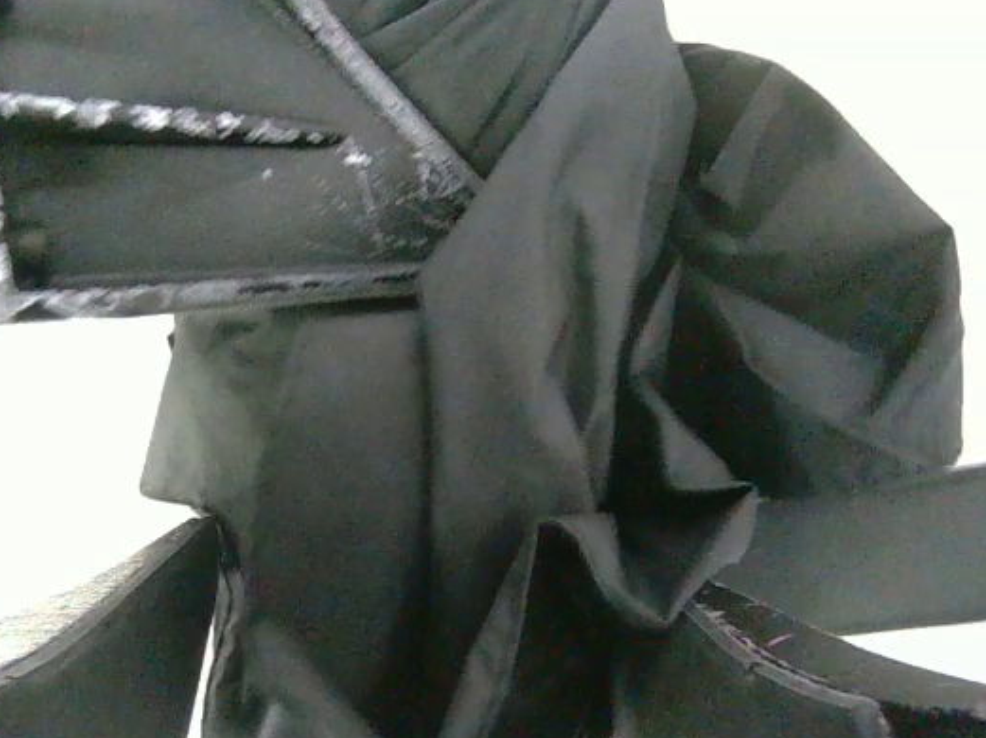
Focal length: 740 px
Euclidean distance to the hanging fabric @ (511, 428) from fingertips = 0.041 metres
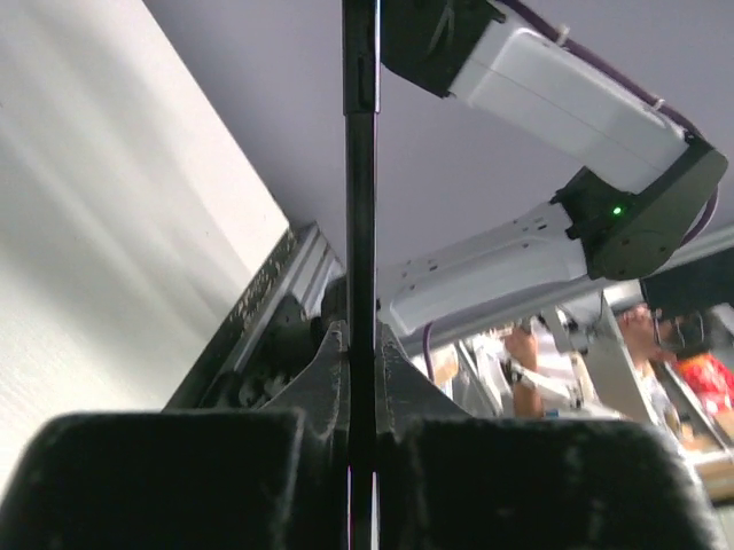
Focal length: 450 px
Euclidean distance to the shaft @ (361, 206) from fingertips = 0.061 metres
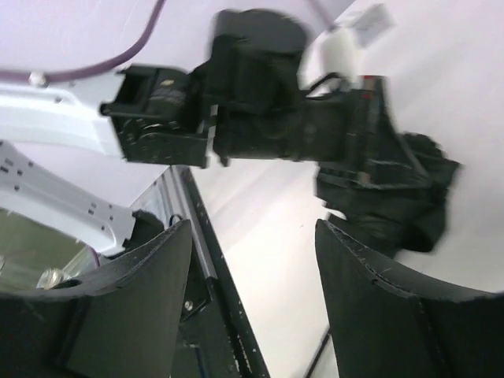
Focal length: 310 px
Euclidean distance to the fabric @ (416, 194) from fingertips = 0.214 metres
